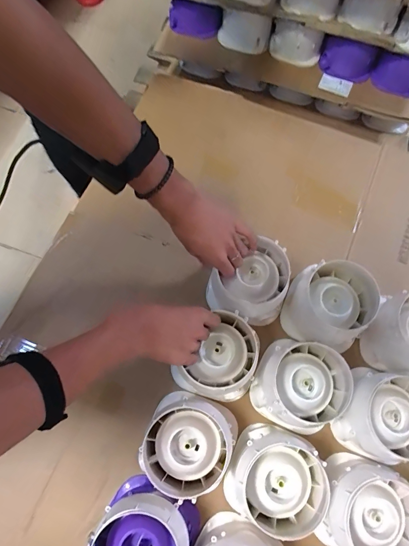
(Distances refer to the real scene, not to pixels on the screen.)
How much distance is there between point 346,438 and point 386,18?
2.884 feet

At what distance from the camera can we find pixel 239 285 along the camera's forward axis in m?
0.559

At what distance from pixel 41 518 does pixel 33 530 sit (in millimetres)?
17

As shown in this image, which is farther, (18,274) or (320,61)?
(18,274)

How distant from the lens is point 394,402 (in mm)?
477

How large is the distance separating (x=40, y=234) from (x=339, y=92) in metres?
1.005

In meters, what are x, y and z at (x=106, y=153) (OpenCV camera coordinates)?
(-0.101, -0.122, 0.366)

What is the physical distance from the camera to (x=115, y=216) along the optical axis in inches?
25.85

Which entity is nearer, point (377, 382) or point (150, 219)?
point (377, 382)

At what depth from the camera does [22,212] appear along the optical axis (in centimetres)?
116.8

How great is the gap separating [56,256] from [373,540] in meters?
0.676

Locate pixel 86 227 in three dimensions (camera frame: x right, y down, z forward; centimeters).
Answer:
(-22.3, -8.2, 65.7)

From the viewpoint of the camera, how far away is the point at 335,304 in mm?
533

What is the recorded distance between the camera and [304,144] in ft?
2.280

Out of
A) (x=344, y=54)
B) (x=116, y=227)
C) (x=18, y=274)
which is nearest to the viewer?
(x=116, y=227)

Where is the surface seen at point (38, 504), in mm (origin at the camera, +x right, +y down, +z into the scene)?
(-254, 356, 480)

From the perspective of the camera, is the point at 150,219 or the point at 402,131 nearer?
the point at 150,219

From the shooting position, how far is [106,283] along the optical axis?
625 millimetres

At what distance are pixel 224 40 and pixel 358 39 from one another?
0.339 m

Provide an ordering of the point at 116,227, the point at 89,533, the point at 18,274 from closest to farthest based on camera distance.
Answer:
the point at 89,533
the point at 116,227
the point at 18,274

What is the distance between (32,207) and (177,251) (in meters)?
0.784

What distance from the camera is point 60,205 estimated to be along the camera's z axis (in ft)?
4.006

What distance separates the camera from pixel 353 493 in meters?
0.401
